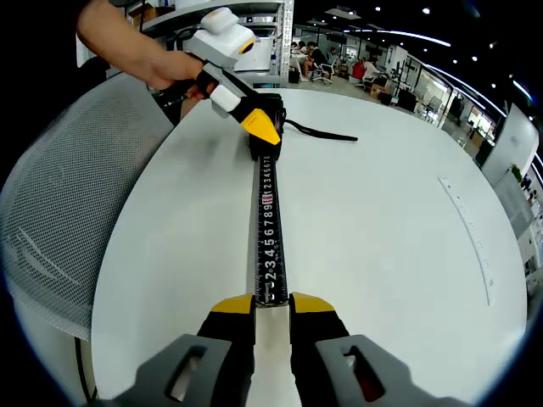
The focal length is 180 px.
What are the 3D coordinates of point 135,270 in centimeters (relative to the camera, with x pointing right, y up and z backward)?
(-14.7, -6.4, -14.0)

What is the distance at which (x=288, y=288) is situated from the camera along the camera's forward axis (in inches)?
5.66

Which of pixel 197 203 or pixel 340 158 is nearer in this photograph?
pixel 197 203

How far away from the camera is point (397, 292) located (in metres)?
0.136

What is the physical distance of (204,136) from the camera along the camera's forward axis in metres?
0.292

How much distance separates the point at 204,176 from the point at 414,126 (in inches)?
26.95

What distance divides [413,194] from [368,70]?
5503 mm

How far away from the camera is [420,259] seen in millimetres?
157

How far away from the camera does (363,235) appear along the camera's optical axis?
0.585ft

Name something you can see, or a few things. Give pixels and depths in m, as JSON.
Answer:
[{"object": "blade", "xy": [271, 228], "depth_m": 0.157}]

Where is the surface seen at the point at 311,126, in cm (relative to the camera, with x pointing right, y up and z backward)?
(7.4, 16.4, -32.4)

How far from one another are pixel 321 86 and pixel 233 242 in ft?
14.180

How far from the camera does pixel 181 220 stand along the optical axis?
182 mm

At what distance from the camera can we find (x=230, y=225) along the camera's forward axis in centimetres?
18.0

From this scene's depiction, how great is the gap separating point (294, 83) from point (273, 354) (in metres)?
4.393

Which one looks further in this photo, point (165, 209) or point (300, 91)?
point (300, 91)

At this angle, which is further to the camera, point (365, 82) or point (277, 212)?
point (365, 82)

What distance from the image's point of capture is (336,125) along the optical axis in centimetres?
33.9
